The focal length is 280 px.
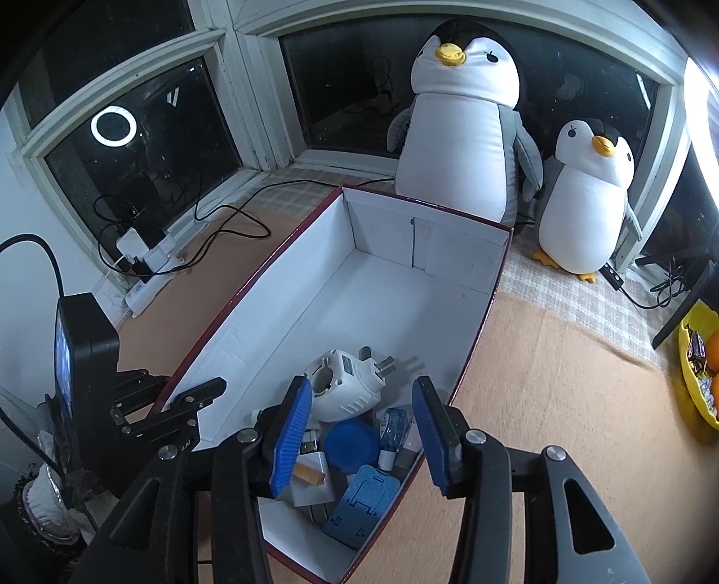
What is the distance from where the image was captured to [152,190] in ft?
1.185

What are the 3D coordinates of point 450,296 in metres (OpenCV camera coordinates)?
(0.104, -0.018, 0.309)

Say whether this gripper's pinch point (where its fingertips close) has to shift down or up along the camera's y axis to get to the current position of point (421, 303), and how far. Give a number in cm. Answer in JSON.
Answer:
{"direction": "up", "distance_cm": 4.6}

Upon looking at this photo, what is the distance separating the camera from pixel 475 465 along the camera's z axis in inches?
2.43

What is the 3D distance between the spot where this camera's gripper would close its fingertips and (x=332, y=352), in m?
0.109

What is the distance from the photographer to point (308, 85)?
414 millimetres

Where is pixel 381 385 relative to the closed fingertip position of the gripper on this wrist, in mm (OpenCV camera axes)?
(16, 24, 95)

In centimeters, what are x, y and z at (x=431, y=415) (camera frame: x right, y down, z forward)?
(2.3, 3.4, 8.5)

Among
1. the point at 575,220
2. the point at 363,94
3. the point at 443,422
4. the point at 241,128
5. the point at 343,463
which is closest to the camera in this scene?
the point at 443,422

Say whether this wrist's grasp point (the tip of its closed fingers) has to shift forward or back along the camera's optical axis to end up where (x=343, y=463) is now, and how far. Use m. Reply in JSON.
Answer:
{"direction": "forward", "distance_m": 0.080}

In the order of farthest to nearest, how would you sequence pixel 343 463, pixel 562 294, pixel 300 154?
pixel 300 154
pixel 562 294
pixel 343 463

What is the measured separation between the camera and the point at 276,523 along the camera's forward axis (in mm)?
150

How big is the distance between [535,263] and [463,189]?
14.8 centimetres

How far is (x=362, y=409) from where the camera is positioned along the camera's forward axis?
0.722 feet

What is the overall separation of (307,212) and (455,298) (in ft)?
0.922

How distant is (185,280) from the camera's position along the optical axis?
39.1 cm

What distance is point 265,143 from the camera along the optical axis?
499mm

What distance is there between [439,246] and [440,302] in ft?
0.207

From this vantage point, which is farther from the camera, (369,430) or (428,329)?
(428,329)

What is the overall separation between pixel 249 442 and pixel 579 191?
0.365 metres

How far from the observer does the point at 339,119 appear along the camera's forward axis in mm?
681

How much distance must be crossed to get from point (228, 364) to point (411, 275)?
0.752ft

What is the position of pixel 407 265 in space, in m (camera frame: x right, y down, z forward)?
(0.058, -0.058, 0.339)

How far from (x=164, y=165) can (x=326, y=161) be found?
1.116 feet

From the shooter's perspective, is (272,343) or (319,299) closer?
(272,343)

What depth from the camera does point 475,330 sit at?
28.2cm

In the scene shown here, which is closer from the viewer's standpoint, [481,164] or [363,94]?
[481,164]
